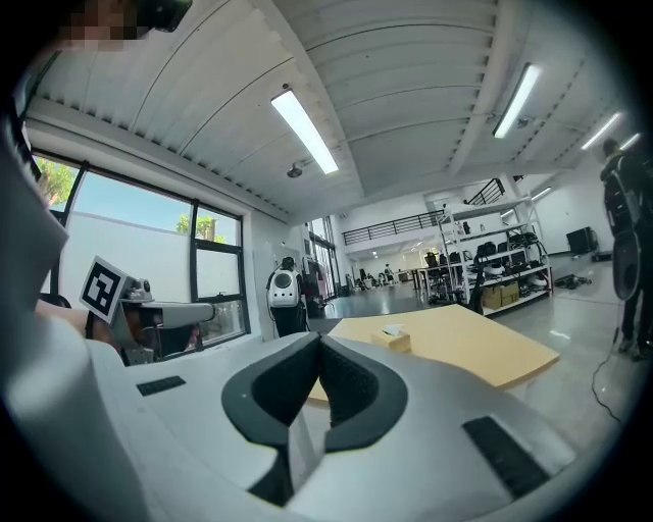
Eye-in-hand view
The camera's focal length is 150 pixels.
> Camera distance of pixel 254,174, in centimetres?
Depth: 202.6 cm.
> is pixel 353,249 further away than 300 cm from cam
yes
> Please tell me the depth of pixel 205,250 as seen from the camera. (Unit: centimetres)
I'd estimate 193.1 cm.
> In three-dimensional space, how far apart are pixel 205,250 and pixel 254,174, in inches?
The distance is about 52.6 in.
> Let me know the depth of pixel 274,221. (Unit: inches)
About 124.4 in.
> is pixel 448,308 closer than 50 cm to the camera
no
